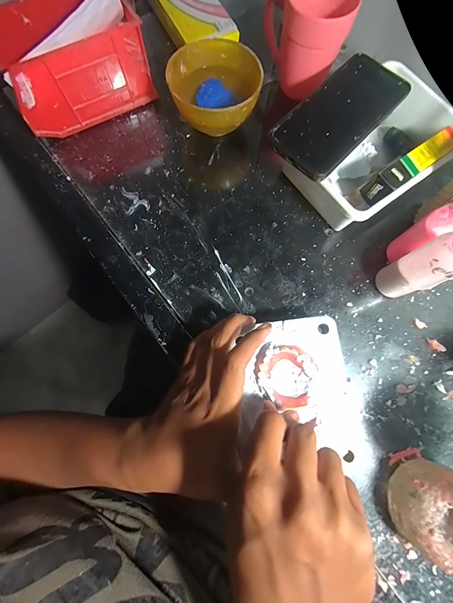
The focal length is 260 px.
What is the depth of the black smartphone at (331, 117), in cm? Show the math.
Edges: (288, 162), (385, 66)
Real size across the line of sight ~ 14.8 cm
Size in the image = sqrt((385 - 288)**2 + (162 - 66)**2) = 136 px
Distance from the camera = focal length * real size / size in the image = 260 * 14.8 / 136 = 28.3 cm
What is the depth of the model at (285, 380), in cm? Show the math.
Edges: (283, 344), (283, 410)
Real size across the line of sight ~ 6.3 cm
Size in the image = 410 - 344 = 66 px
Distance from the camera = focal length * real size / size in the image = 260 * 6.3 / 66 = 24.8 cm
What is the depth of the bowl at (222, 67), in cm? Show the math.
Edges: (165, 77), (264, 77)
Real size across the line of sight ~ 12.6 cm
Size in the image = 264 - 165 = 99 px
Distance from the camera = focal length * real size / size in the image = 260 * 12.6 / 99 = 33.1 cm
